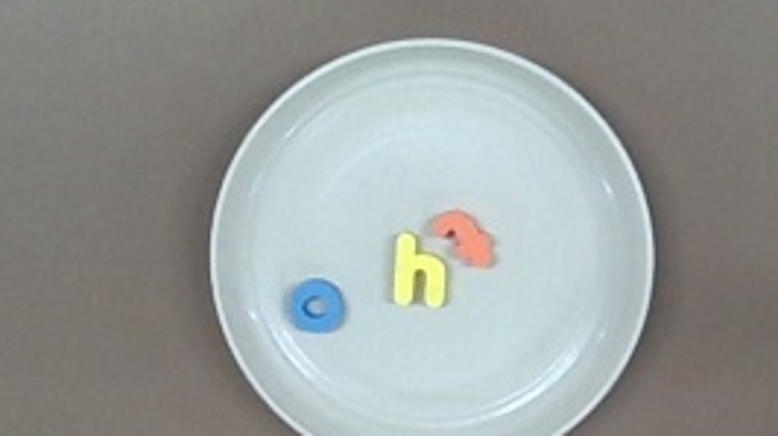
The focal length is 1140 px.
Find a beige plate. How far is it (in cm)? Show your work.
Position in the image: (434, 408)
Edges: (212, 257), (653, 257)
Apparent size = 653 - 212 = 441 px
Physical size ≈ 19.8 cm
Depth = focal length × physical size / apparent size = 1140 × 19.8 / 441 = 51.2 cm
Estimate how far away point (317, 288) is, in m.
0.531
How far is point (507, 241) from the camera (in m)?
0.523
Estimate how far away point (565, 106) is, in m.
0.490
